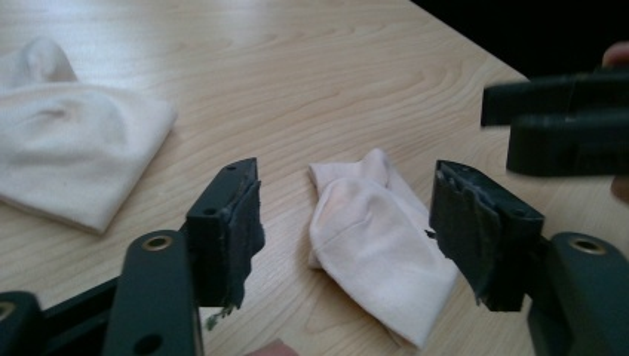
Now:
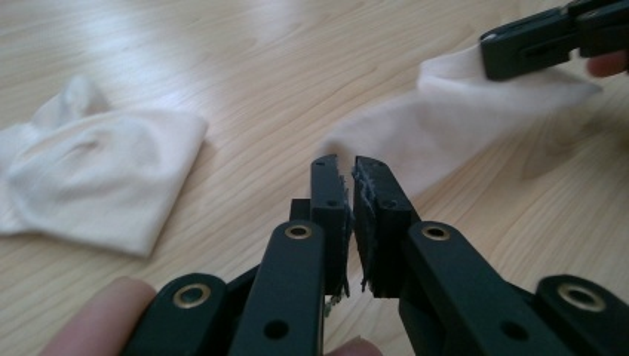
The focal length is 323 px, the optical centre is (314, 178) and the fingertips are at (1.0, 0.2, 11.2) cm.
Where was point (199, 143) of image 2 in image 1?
[167, 131]
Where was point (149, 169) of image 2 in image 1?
[116, 148]
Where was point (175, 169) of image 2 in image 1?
[142, 153]
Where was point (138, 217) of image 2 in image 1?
[99, 192]
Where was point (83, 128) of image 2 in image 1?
[48, 94]
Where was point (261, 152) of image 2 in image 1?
[225, 150]
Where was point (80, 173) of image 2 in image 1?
[43, 139]
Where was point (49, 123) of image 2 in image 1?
[3, 81]
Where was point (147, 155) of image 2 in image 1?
[115, 133]
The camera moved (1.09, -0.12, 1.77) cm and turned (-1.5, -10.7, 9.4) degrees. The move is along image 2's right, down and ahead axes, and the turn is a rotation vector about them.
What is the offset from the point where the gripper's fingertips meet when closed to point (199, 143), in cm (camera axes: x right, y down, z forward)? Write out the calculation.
Same point in image 1: (167, 131)
Lens distortion: small
Corrected for the turn = (167, 131) rotated by (1.5, 10.7, -9.4) degrees = (228, 144)
Shift in x = 228 - 199 = 29 px
Pixels from centre = 228 - 314 = -86 px
Depth = (focal length × move right - pixels from centre × move ahead) / shift = (323 × 1.09 - (-86) × 1.77) / 29 = (352.07 - (-152.22)) / 29 = 504.29 / 29 = 17.4 cm
Right of the camera = (x - centre x) × depth / focal length = (199 - 314) × 17.4 / 323 = -6.2 cm
Down from the camera = (y - centre y) × depth / focal length = (143 - 178) × 17.4 / 323 = -1.9 cm
Offset = (right, down, depth) - fingertips = (-6.2, -1.9, 17.4) - (1.0, 0.2, 11.2) = (-7.2, -2.1, 6.2) cm
If I closed now, would that point be between the fingertips? no
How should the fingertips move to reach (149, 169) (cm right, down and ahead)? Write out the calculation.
Same point in image 1: (116, 148)
Lens distortion: small
Corrected for the turn = (116, 148) rotated by (1.5, 10.7, -9.4) degrees = (188, 168)
Shift in x = 188 - 149 = 39 px
Pixels from centre = 188 - 314 = -126 px
Depth = (focal length × move right - pixels from centre × move ahead) / shift = (323 × 1.09 - (-126) × 1.77) / 39 = (352.07 - (-223.02)) / 39 = 575.09 / 39 = 14.7 cm
Right of the camera = (x - centre x) × depth / focal length = (149 - 314) × 14.7 / 323 = -7.5 cm
Down from the camera = (y - centre y) × depth / focal length = (169 - 178) × 14.7 / 323 = -0.4 cm
Offset = (right, down, depth) - fingertips = (-7.5, -0.4, 14.7) - (1.0, 0.2, 11.2) = (-8.5, -0.6, 3.5) cm
If I closed now, would that point be between the fingertips? no
